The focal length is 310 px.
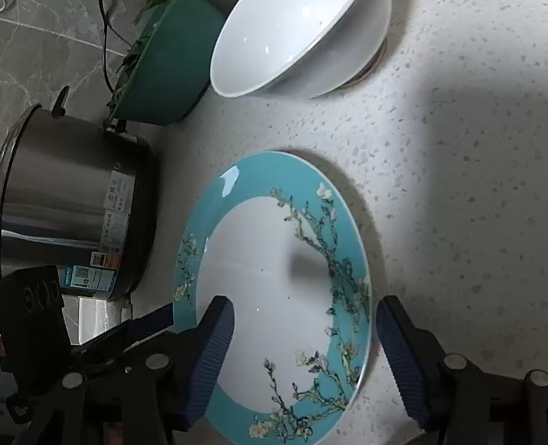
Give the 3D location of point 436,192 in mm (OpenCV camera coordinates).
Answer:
(63, -12, 107)

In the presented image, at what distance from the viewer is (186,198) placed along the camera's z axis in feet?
0.926

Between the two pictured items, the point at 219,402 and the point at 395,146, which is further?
the point at 219,402

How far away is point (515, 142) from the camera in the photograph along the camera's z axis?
3.31 inches

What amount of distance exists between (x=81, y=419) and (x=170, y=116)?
315mm

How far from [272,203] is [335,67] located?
0.285 ft

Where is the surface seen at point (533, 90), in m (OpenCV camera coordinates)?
(0.097, -0.051, 0.078)

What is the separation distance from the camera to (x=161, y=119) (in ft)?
1.043

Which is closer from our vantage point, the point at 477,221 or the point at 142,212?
the point at 477,221

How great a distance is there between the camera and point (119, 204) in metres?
0.299

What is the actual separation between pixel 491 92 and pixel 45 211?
36.1 centimetres

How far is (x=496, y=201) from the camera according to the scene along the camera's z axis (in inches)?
3.47

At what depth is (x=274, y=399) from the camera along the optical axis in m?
0.148

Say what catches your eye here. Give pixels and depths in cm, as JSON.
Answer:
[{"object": "steel cooker", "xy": [69, 215], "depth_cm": 26.8}, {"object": "green basin", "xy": [171, 65], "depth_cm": 26.7}]

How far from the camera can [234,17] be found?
0.541 ft

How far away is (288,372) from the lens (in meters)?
0.145

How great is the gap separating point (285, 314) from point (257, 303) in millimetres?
24

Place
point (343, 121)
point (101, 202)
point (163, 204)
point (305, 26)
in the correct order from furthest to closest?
1. point (163, 204)
2. point (101, 202)
3. point (305, 26)
4. point (343, 121)
